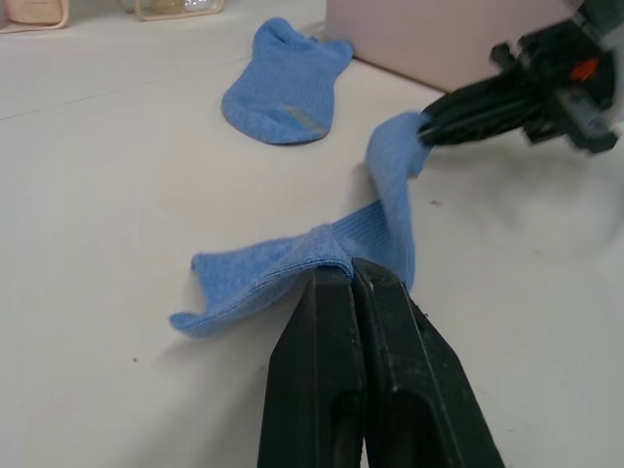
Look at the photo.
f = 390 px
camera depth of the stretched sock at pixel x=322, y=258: 8.8 cm
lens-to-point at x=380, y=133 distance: 23.5 cm
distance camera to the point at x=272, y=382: 6.2 cm
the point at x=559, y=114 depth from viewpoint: 21.3 cm
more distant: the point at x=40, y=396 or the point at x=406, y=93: the point at x=406, y=93
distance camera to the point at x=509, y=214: 23.2 cm
